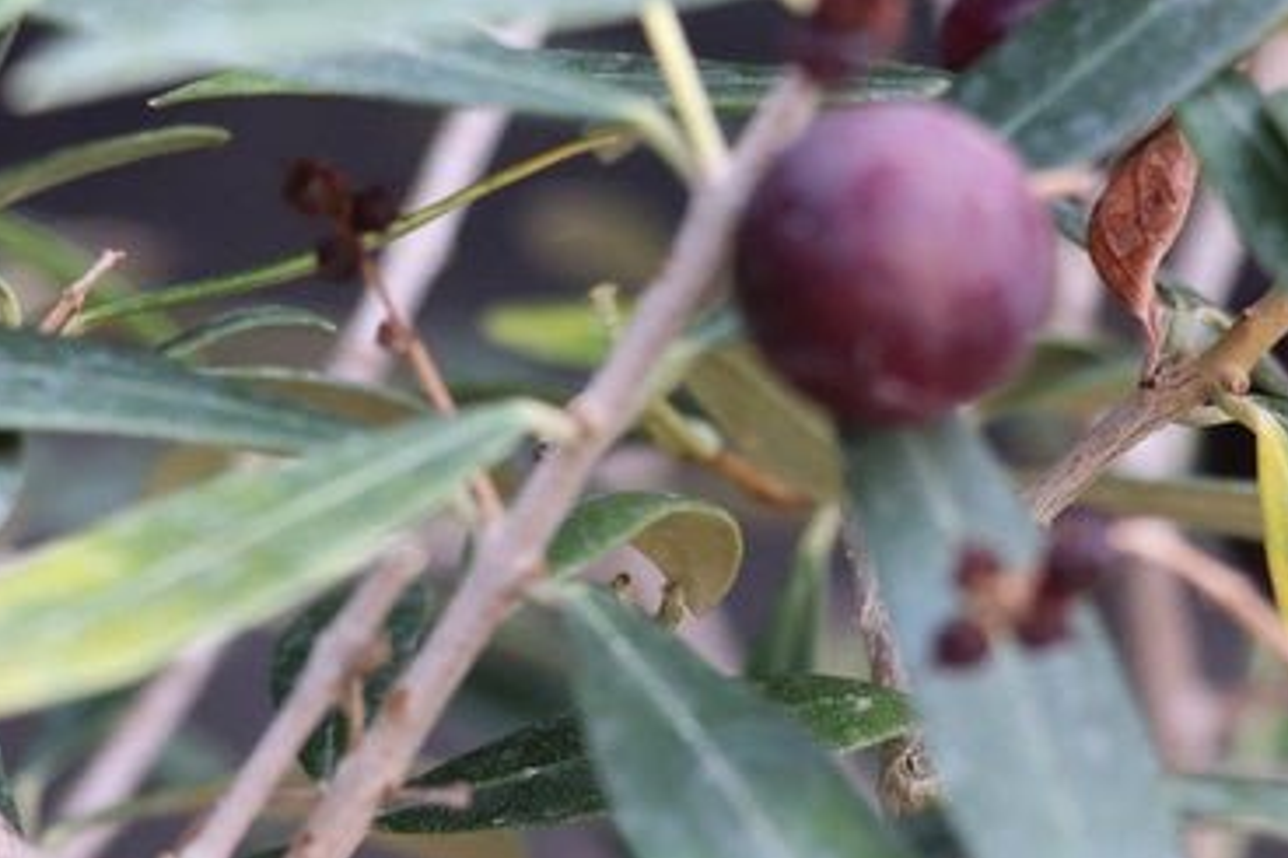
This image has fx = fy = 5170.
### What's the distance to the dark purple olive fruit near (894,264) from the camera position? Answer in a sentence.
The camera is 8.5 inches from the dark purple olive fruit near (894,264).

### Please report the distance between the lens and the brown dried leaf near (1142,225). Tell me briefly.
Depth: 10.4 inches.

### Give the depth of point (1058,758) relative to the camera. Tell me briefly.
8.6 inches, roughly.

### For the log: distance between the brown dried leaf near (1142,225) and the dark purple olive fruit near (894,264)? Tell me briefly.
Close to 2.0 inches.

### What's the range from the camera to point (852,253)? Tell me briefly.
Somewhere near 8.5 inches.

